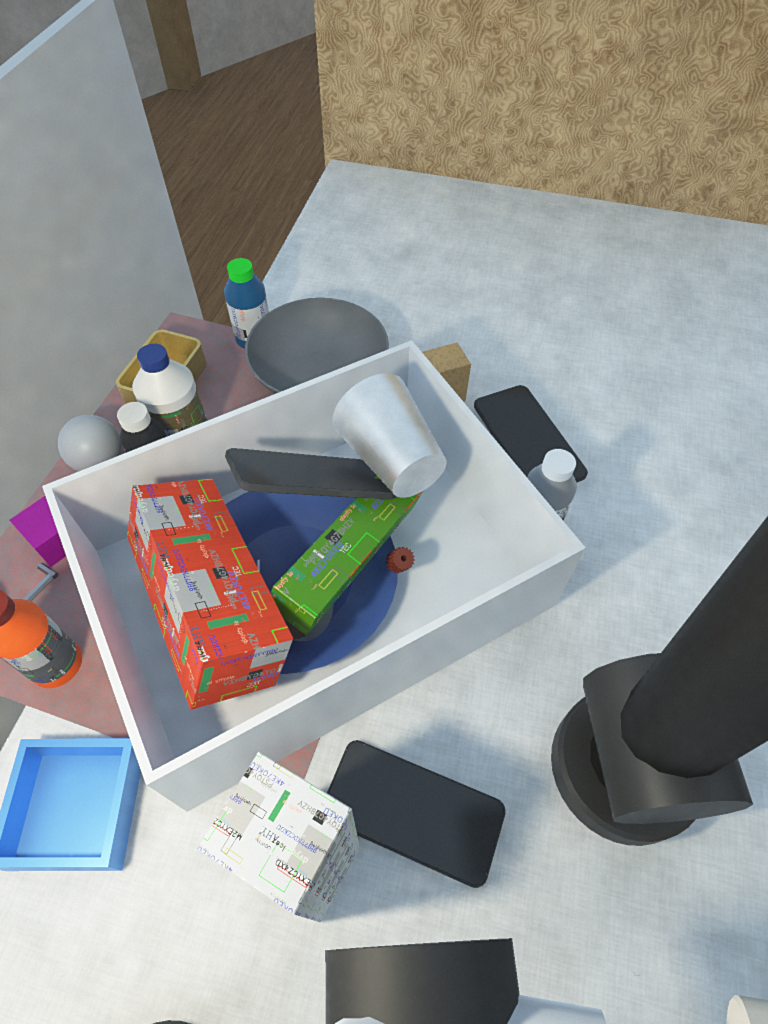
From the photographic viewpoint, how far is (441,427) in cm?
73.4

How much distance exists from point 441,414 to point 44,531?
0.433m

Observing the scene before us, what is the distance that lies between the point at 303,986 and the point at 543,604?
38.1 centimetres

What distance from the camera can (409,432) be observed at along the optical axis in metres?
0.625

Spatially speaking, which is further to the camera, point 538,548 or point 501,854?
point 538,548

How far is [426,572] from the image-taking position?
700 mm

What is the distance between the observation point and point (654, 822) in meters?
0.523

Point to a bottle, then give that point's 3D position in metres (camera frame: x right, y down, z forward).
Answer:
(167, 390), at (-0.228, -0.128, 0.698)

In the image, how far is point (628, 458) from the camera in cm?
79.1

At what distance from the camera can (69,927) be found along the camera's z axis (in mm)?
530

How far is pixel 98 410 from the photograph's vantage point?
0.825m

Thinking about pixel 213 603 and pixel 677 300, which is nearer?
pixel 213 603

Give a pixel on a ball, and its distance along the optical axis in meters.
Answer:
[88,442], 0.722 meters

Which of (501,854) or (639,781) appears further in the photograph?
(501,854)

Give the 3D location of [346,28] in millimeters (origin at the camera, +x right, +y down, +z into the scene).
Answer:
(-55, -709, 969)

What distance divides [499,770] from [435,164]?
956 millimetres

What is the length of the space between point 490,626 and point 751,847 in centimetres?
28.4

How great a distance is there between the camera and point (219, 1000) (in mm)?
505

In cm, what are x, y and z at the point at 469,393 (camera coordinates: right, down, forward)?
(10.9, -15.2, 84.6)
